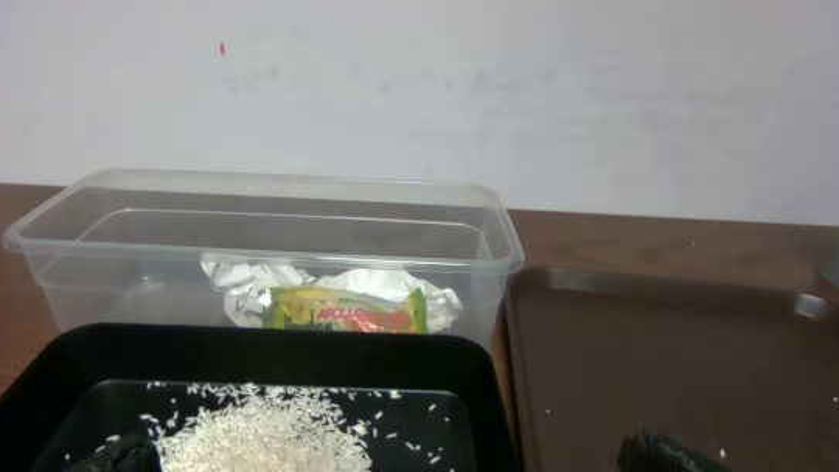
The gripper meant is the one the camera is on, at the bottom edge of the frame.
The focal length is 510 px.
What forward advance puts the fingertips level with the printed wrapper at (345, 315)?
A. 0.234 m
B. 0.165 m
A.
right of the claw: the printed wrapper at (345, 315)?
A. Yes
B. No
B.
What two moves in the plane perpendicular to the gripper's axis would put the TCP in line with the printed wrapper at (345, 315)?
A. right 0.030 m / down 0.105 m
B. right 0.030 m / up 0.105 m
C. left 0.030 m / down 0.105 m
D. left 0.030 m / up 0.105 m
C.
